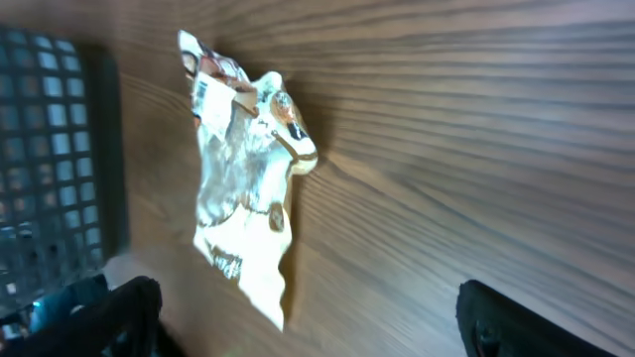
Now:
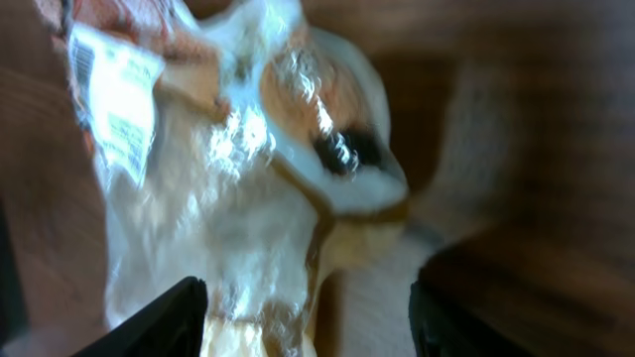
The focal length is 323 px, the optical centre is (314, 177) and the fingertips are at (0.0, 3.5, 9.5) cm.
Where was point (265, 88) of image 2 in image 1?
[271, 105]
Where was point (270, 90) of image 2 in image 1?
[273, 106]
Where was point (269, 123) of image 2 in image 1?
[272, 118]
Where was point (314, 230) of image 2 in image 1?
[289, 162]
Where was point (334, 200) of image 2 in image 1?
[296, 150]
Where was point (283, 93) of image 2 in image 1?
[278, 107]
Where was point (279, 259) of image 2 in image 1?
[276, 175]
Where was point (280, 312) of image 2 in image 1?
[277, 207]
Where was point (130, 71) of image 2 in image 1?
[223, 94]
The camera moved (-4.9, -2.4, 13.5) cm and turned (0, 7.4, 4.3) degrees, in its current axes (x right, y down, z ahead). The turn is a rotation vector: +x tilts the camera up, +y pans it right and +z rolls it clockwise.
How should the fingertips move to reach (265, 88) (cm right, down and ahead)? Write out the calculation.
In image 1: (271, 105)
Lens distortion: small
Corrected for the turn = (271, 105) rotated by (0, -7.4, -4.3) degrees = (222, 108)
Parallax in x = 222 - 265 = -43 px
Pixels from centre = 222 - 314 = -92 px
Depth = (focal length × move right - pixels from centre × move ahead) / parallax = (323 × (-4.9) - (-92) × 13.5) / (-43) = (-1582.7 - (-1242)) / (-43) = -340.7 / (-43) = 7.9 cm
Right of the camera = (x - centre x) × depth / focal length = (265 - 314) × 7.9 / 323 = -1.2 cm
Down from the camera = (y - centre y) × depth / focal length = (88 - 177) × 7.9 / 323 = -2.2 cm
Offset = (right, down, depth) - fingertips = (-1.2, -2.2, 7.9) - (0.0, 3.5, 9.5) = (-1.2, -5.7, -1.6) cm
If I closed now, would that point be between the fingertips? no
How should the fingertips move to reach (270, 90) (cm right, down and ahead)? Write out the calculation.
In image 1: (273, 106)
Lens distortion: small
Corrected for the turn = (273, 106) rotated by (0, -7.4, -4.3) degrees = (224, 109)
Parallax in x = 224 - 270 = -46 px
Pixels from centre = 224 - 314 = -90 px
Depth = (focal length × move right - pixels from centre × move ahead) / parallax = (323 × (-4.9) - (-90) × 13.5) / (-46) = (-1582.7 - (-1215)) / (-46) = -367.7 / (-46) = 8.0 cm
Right of the camera = (x - centre x) × depth / focal length = (270 - 314) × 8.0 / 323 = -1.1 cm
Down from the camera = (y - centre y) × depth / focal length = (90 - 177) × 8.0 / 323 = -2.2 cm
Offset = (right, down, depth) - fingertips = (-1.1, -2.2, 8.0) - (0.0, 3.5, 9.5) = (-1.1, -5.7, -1.5) cm
If I closed now, would that point be between the fingertips? no
